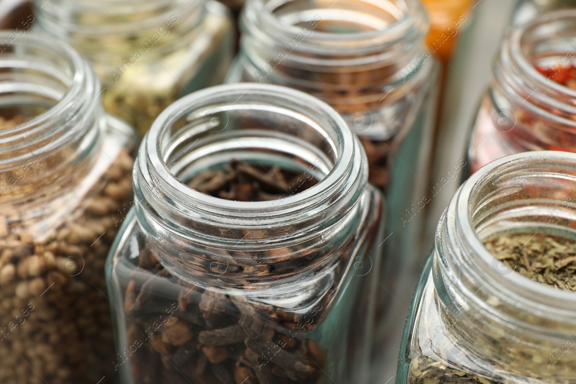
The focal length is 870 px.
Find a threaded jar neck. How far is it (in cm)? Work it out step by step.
Pixel: (248, 221)
Edge pixels: (136, 190), (365, 175)
Apparent span = sqrt((365 - 136)**2 + (190 - 175)**2) = 229 px
Actual span ~ 4.2 cm
Distance = focal length * actual span / apparent span = 870 * 4.2 / 229 = 16.0 cm
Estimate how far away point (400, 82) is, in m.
0.203
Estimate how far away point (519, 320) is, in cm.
13.5
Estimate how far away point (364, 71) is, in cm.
19.7
